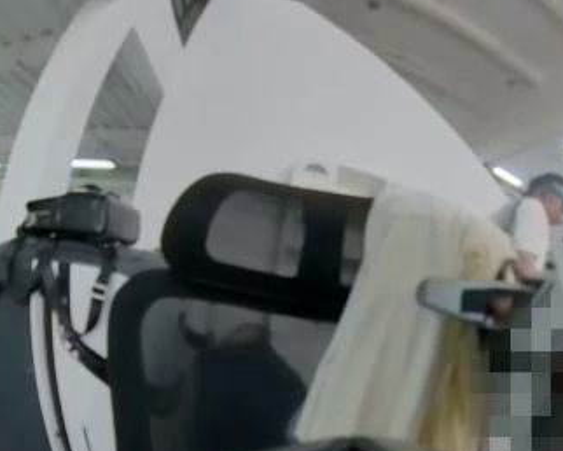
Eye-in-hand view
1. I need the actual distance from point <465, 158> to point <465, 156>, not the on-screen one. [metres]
0.02 meters.
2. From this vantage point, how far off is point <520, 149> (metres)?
4.07 meters.
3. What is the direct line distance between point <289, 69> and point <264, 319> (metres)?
2.33 meters.
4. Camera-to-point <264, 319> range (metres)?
0.32 meters.
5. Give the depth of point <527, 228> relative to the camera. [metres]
0.67 meters.
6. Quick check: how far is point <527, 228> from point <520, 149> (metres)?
5.34 meters.
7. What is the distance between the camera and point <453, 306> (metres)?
0.17 meters.
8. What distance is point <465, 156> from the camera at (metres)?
2.20 meters.
